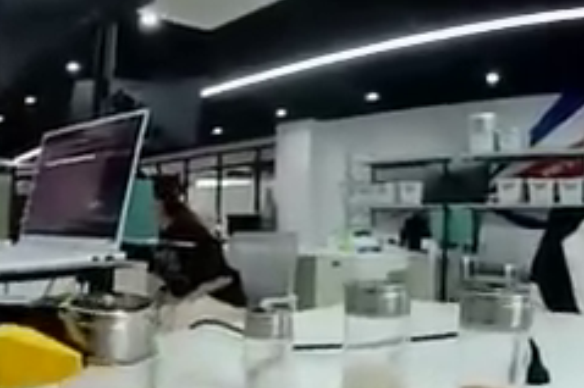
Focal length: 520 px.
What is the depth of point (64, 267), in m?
0.697
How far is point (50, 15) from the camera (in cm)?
81.9
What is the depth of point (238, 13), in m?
3.520
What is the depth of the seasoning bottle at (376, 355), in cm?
41.8
